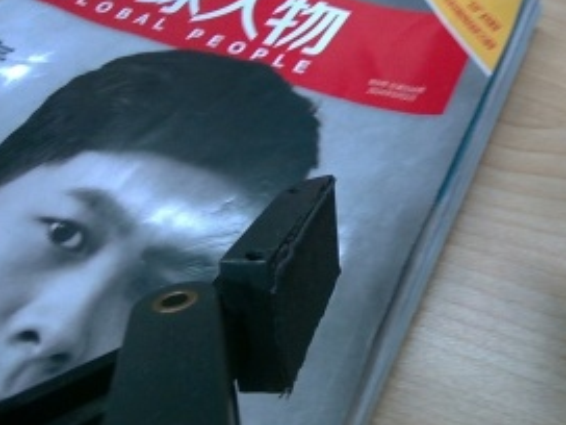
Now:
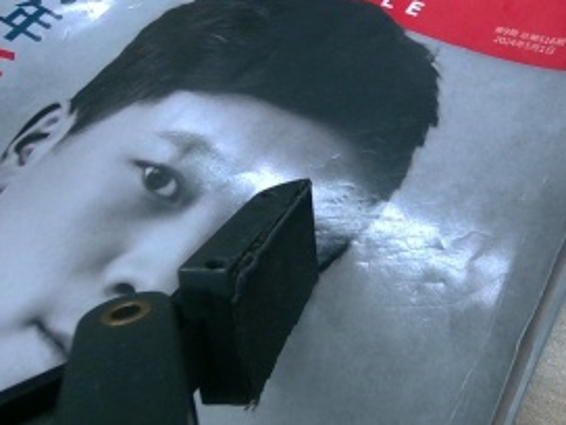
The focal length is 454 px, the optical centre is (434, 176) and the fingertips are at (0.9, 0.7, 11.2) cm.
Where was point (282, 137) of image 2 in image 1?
[182, 187]
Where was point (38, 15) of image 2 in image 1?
out of view
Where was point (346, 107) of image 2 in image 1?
[240, 157]
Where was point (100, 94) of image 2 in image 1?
[7, 159]
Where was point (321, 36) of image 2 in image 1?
[219, 95]
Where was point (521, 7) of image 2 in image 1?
[390, 62]
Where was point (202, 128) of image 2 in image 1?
[107, 183]
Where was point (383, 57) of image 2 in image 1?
[274, 110]
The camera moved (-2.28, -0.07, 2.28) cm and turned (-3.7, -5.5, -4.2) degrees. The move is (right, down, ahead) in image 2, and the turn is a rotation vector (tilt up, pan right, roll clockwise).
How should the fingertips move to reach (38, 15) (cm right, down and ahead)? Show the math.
In image 1: out of view, so can't triangulate
Depth by eye ~ 15.4 cm
Right of the camera ~ -13.6 cm
Down from the camera ~ -5.5 cm
Offset = (right, down, depth) - fingertips = (-13.6, -5.5, 15.4) - (0.9, 0.7, 11.2) = (-14.5, -6.2, 4.2) cm
Between the fingers? no
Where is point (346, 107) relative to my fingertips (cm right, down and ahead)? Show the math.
In image 1: (240, 157)
Lens distortion: small
Corrected for the turn = (240, 157) rotated by (3.7, 5.5, 4.2) degrees = (292, 116)
Shift in x = 292 - 346 = -54 px
Pixels from centre = 292 - 434 = -142 px
Depth = (focal length * move right - pixels from centre * move ahead) / shift = (454 * (-2.28) - (-142) * 2.28) / (-54) = (-1035.12 - (-323.76)) / (-54) = -711.36 / (-54) = 13.2 cm
Right of the camera = (x - centre x) * depth / focal length = (346 - 434) * 13.2 / 454 = -2.6 cm
Down from the camera = (y - centre y) * depth / focal length = (107 - 176) * 13.2 / 454 = -2.0 cm
Offset = (right, down, depth) - fingertips = (-2.6, -2.0, 13.2) - (0.9, 0.7, 11.2) = (-3.5, -2.7, 2.0) cm
Between the fingers? no
